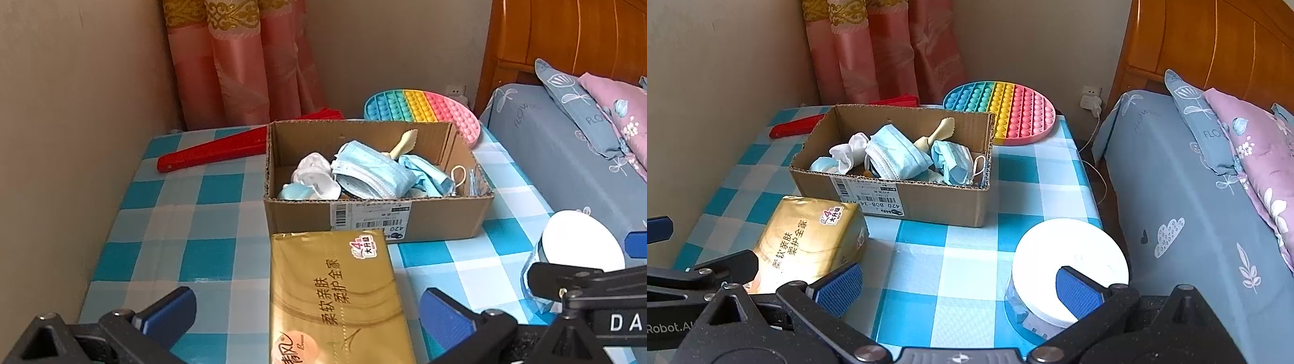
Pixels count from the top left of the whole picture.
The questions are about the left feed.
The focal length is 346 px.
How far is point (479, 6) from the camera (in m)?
0.975
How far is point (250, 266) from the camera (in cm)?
33.8
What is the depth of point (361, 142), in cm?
41.4
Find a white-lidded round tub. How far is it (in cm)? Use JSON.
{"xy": [583, 245], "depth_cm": 24.6}
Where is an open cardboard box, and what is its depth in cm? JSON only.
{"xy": [423, 217], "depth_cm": 32.3}
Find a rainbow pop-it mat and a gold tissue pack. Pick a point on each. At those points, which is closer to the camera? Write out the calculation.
Rainbow pop-it mat: pixel (423, 111), depth ≈ 55.0 cm
Gold tissue pack: pixel (339, 309), depth ≈ 23.0 cm
Comparison: 23.0 < 55.0
Answer: gold tissue pack
